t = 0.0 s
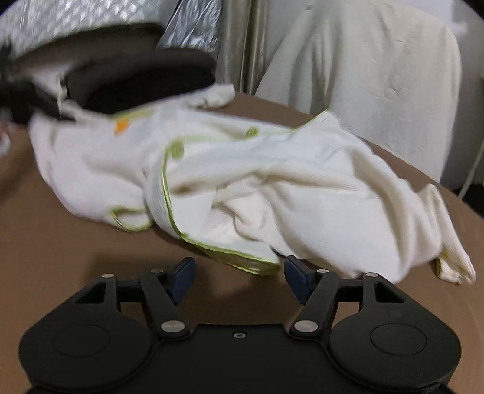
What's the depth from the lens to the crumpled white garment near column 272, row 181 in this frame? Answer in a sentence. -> The crumpled white garment near column 272, row 181 has a depth from the camera of 0.162 metres.
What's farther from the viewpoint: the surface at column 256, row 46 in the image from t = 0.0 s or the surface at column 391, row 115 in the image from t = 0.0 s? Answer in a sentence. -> Of the pair the surface at column 256, row 46 in the image from t = 0.0 s and the surface at column 391, row 115 in the image from t = 0.0 s, the one farther out is the surface at column 256, row 46 in the image from t = 0.0 s.
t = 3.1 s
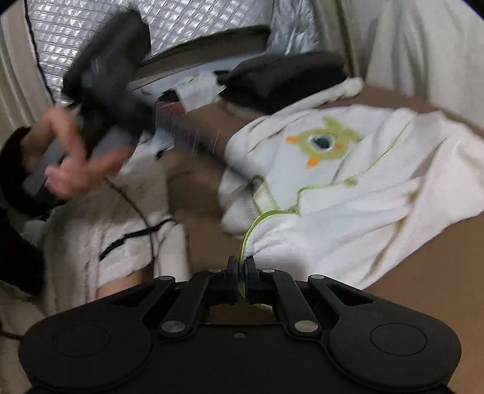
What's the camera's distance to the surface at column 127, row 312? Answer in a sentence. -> The camera is separated from the surface at column 127, row 312 by 0.061 metres.
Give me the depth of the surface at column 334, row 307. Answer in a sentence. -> The distance from the camera to the surface at column 334, row 307 is 0.065 metres.
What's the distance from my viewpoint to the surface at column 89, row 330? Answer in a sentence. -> From the lens, the surface at column 89, row 330 is about 0.048 metres away.
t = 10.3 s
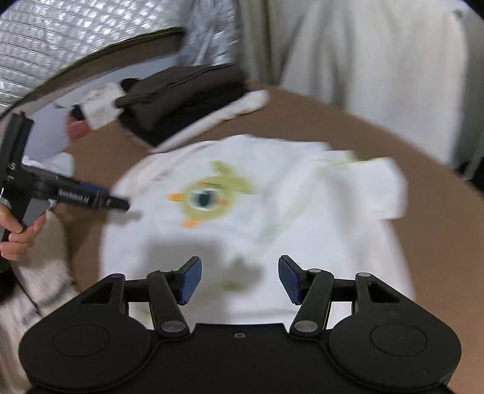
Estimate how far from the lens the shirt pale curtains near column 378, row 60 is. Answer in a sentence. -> The shirt pale curtains near column 378, row 60 appear at a camera distance of 0.522 metres.
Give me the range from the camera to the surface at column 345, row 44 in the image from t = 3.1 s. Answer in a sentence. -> Seen from the camera, the surface at column 345, row 44 in the image from t = 3.1 s lies at a depth of 1.041 metres.
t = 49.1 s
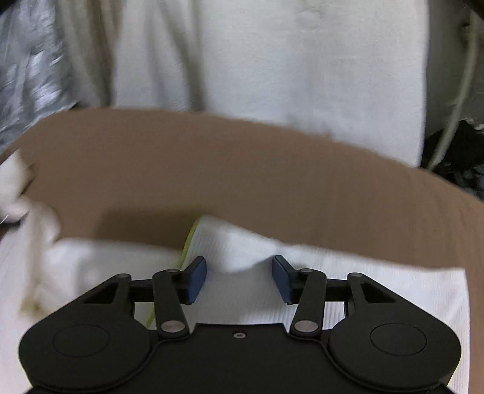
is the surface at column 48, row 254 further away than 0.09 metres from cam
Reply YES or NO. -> YES.
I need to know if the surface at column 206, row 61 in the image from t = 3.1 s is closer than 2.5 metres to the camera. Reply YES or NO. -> YES.
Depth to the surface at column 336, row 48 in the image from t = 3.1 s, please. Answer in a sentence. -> Judging by eye, the surface at column 336, row 48 in the image from t = 3.1 s is 1.054 metres from the camera.
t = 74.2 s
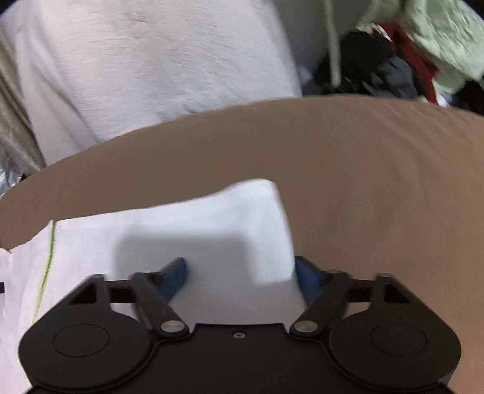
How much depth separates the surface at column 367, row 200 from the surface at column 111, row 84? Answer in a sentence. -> The depth offset of the surface at column 111, row 84 relative to the surface at column 367, row 200 is 0.211 metres.
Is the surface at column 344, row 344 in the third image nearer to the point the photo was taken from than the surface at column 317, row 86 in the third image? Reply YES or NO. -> YES.
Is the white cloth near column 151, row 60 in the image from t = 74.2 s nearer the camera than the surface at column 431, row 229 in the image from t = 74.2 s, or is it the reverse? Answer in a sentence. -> Looking at the white cloth near column 151, row 60 in the image from t = 74.2 s and the surface at column 431, row 229 in the image from t = 74.2 s, what sits nearer the lens is the surface at column 431, row 229 in the image from t = 74.2 s.
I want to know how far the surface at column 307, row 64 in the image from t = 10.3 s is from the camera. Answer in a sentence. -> The distance between the lens and the surface at column 307, row 64 in the image from t = 10.3 s is 0.804 metres.
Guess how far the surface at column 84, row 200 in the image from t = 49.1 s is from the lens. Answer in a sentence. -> The surface at column 84, row 200 in the image from t = 49.1 s has a depth from the camera of 0.195 metres.
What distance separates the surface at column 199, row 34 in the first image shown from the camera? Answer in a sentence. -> The estimated depth of the surface at column 199, row 34 in the first image shown from the camera is 0.980 metres.
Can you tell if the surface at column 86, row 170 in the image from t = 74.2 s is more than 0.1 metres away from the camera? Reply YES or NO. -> YES.
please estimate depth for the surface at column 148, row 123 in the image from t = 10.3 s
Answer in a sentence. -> The distance between the lens and the surface at column 148, row 123 in the image from t = 10.3 s is 0.437 metres.
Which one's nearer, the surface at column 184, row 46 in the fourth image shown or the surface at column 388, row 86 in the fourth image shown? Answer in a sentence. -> When the surface at column 184, row 46 in the fourth image shown and the surface at column 388, row 86 in the fourth image shown are compared by distance to the camera, the closer is the surface at column 388, row 86 in the fourth image shown.
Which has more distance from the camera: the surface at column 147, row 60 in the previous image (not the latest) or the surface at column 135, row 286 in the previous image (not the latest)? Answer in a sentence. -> Of the surface at column 135, row 286 in the previous image (not the latest) and the surface at column 147, row 60 in the previous image (not the latest), the one with the larger depth is the surface at column 147, row 60 in the previous image (not the latest).
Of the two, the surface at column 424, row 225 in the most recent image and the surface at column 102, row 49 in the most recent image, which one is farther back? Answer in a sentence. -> Between the surface at column 424, row 225 in the most recent image and the surface at column 102, row 49 in the most recent image, the more distant from the lens is the surface at column 102, row 49 in the most recent image.
